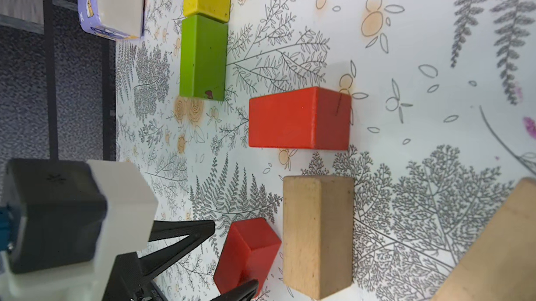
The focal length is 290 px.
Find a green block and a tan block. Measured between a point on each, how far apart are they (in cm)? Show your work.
Green block: pixel (204, 32), depth ≈ 24.4 cm
Tan block: pixel (317, 234), depth ≈ 14.9 cm
Gap across the image ≈ 16.6 cm
Depth gap = 24.4 − 14.9 = 9.5 cm
Total distance = √(gap across the image² + depth gap²) = √(16.6² + 9.5²) = 19.1 cm
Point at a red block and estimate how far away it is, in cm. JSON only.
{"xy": [303, 118], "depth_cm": 15.3}
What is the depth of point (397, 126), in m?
0.146
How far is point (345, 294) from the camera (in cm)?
17.4
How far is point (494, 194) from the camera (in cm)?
11.7
